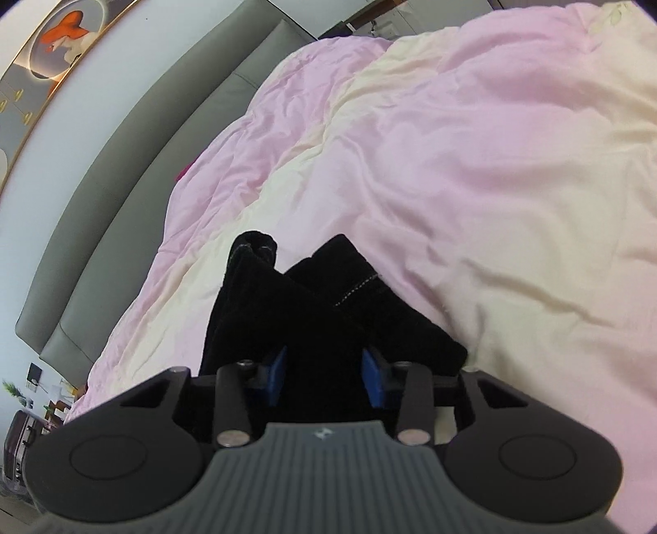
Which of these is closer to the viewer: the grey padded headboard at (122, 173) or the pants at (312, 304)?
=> the pants
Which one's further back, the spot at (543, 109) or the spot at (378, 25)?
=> the spot at (378, 25)
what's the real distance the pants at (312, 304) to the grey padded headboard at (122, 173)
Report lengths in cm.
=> 102.4 cm
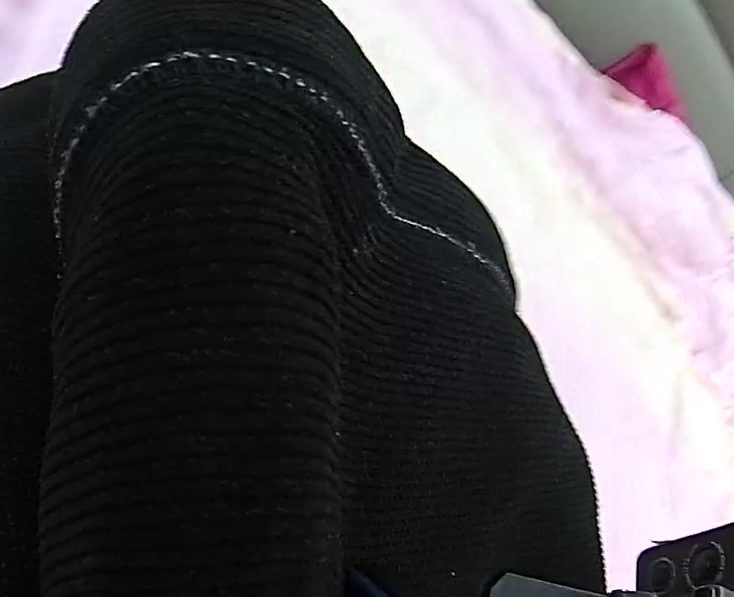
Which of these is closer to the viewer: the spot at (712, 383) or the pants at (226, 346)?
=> the pants at (226, 346)
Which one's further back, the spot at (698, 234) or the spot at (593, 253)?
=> the spot at (698, 234)
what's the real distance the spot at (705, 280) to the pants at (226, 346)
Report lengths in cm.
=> 112.5 cm
